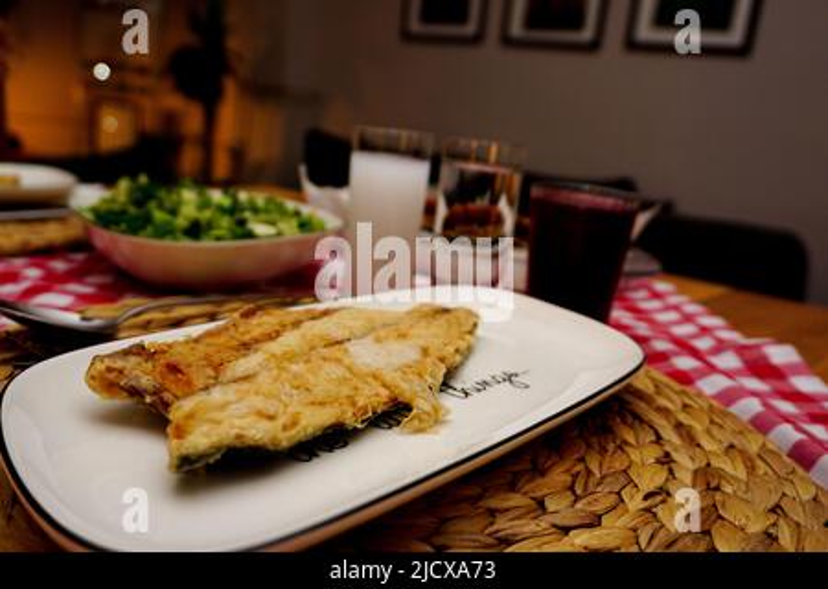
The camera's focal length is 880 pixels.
Input: Can you tell how far the fried fish fillet near x=223, y=352 is from the camera, in metres? Just the number.
Output: 0.465
Input: How far off is point x=322, y=420 from the drinking glass rim near x=589, y=196, in metres? Just the number.
Output: 0.328
Input: Find the distance between the white bowl of salad near x=201, y=232 and the camera. In metres, please. Just the number.
Output: 0.668
